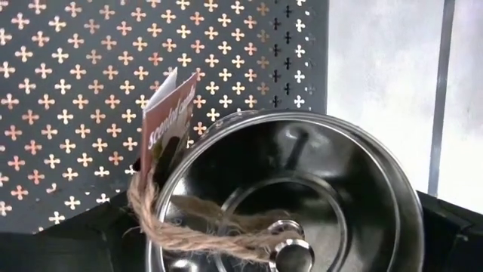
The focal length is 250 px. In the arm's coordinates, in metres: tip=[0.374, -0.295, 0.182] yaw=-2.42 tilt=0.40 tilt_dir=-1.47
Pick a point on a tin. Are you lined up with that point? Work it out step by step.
Tin: pixel (294, 197)
Spot straight below the gripper: (269, 177)
Gap right in the image ~ 0.003 m
Gap up in the image ~ -0.004 m
Image right, in the arm's axes = (cos(yaw), sin(yaw)) = (cos(-2.42), sin(-2.42)) = (-0.751, -0.661)
Image up, in the arm's axes = (-sin(yaw), cos(yaw)) = (0.661, -0.751)
Move = gap right * image right + gap up * image up = 0.003 * (-0.751, -0.661) + (-0.004) * (0.661, -0.751) = (-0.005, 0.001) m
Goal = tip + move = (0.374, -0.295) + (-0.005, 0.001) = (0.369, -0.294) m
Length of the move = sqrt((-0.005)**2 + 0.001**2) = 0.005 m
Lined up (within 0.02 m)? 0.005 < 0.02, so yes
